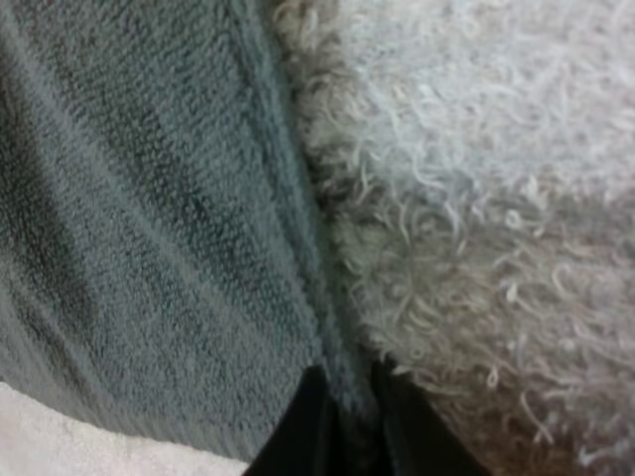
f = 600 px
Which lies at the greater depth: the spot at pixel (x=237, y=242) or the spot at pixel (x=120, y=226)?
the spot at pixel (x=120, y=226)
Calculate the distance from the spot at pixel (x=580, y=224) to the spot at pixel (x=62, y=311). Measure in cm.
17.0 cm
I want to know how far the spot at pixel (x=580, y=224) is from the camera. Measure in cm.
8.2 cm
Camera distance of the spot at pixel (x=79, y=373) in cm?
21.0 cm
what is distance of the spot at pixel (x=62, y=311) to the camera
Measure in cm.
20.0 cm
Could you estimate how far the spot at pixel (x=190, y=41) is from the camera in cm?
11.6 cm
